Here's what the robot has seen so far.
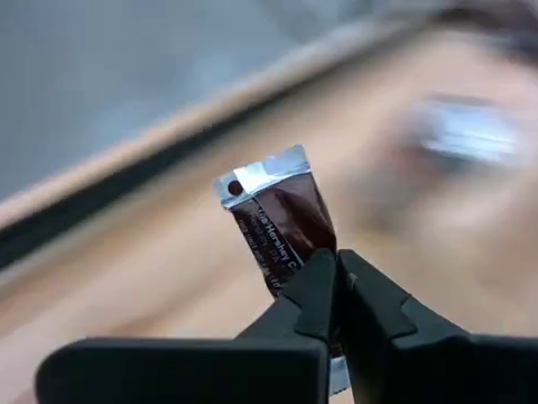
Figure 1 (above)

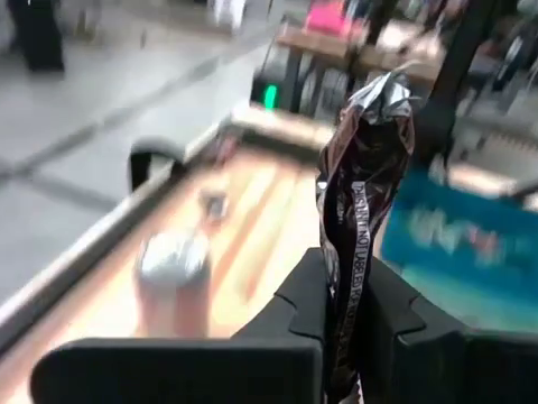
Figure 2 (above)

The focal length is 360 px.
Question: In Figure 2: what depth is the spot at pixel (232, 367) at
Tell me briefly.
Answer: Roughly 35 mm from the viewpoint.

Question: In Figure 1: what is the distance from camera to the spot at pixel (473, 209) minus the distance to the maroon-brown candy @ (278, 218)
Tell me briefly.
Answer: 239 mm.

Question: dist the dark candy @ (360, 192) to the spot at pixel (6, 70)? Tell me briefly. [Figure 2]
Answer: About 3640 mm.

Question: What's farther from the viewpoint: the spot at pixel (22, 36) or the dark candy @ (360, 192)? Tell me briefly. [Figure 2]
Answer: It's the spot at pixel (22, 36).

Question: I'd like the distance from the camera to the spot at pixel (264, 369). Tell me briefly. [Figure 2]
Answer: Close to 35 mm.

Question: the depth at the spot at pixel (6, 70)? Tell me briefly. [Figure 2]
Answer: About 2947 mm from the camera.

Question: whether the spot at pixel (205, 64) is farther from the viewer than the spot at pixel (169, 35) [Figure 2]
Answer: nope

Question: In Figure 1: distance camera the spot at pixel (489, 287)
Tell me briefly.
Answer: It's roughly 316 mm from the lens.

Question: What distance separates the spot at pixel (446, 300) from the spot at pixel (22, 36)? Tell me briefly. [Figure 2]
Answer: I'd say 3366 mm.

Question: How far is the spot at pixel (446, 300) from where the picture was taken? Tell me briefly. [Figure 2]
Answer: Roughly 414 mm from the viewpoint.

